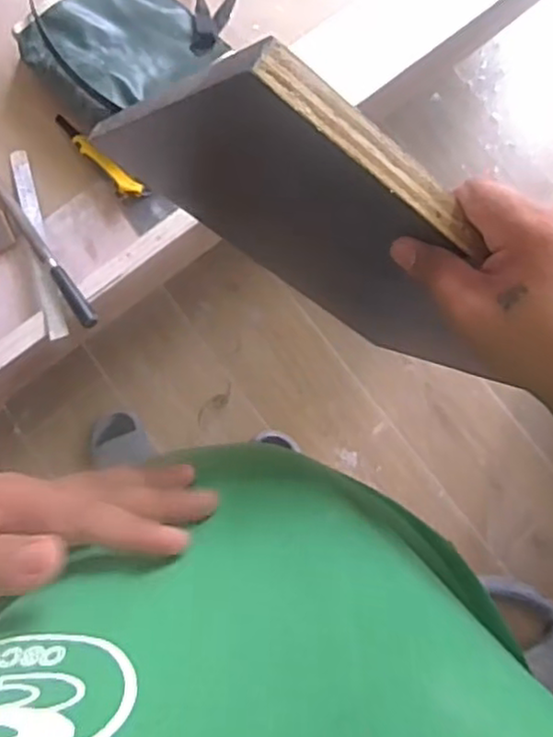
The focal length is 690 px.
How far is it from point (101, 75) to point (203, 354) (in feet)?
1.893

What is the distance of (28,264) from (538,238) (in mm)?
882

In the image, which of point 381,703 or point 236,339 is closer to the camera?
point 381,703

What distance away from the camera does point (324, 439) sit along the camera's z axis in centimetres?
138.6

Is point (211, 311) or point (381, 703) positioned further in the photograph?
point (211, 311)

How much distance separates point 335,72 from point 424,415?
0.672m

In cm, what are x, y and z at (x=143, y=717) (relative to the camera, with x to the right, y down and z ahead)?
(-4.5, 11.4, 24.6)

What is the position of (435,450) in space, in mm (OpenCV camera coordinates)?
(303, 148, 1386)

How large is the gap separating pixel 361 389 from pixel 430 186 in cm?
104.6

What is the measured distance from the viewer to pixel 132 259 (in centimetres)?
102.3

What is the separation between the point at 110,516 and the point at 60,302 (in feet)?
2.453

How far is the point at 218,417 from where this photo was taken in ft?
4.505

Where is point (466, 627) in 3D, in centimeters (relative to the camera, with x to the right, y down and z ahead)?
(7.9, 10.7, 31.4)

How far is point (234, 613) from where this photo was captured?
0.293 meters

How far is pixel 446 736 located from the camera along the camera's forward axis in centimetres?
24.2

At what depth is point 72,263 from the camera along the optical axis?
1.068m

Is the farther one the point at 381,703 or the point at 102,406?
the point at 102,406

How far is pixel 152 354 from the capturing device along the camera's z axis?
1.362 m

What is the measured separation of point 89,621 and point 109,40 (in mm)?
962

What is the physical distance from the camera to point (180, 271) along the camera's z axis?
1.339 meters

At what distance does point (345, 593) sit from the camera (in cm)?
30.9
